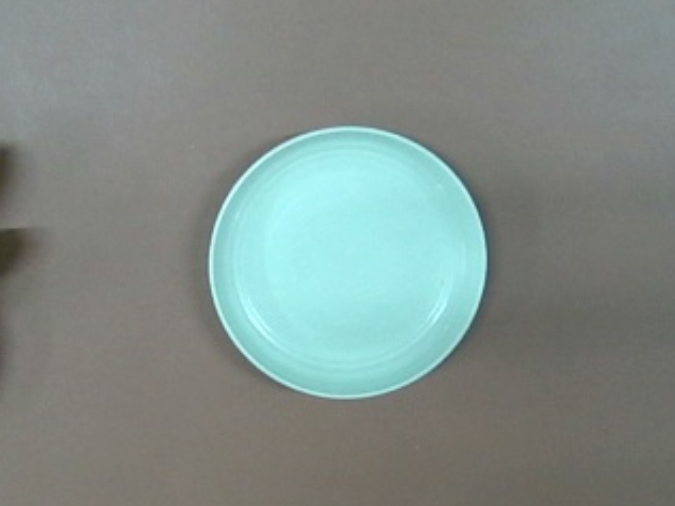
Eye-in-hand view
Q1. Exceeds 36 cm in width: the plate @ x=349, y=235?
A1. nope

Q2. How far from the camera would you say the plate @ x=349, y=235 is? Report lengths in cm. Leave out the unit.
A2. 61.2

